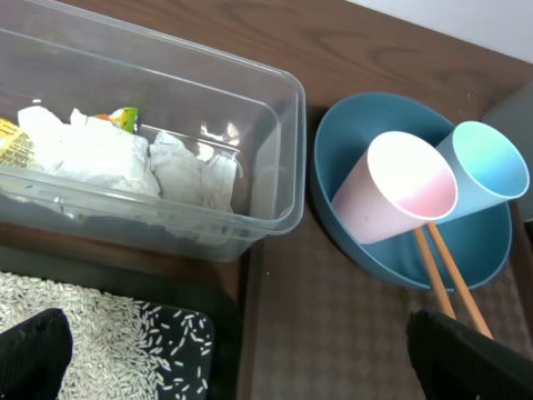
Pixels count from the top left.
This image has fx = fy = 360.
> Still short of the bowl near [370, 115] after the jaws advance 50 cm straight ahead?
No
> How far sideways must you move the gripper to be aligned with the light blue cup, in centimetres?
22.7 cm to the right, more or less.
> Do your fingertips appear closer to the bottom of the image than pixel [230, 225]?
Yes.
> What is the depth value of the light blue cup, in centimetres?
It's about 33.1 cm away.
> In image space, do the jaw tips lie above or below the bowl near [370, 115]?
The jaw tips appear below the bowl near [370, 115] in the frame.
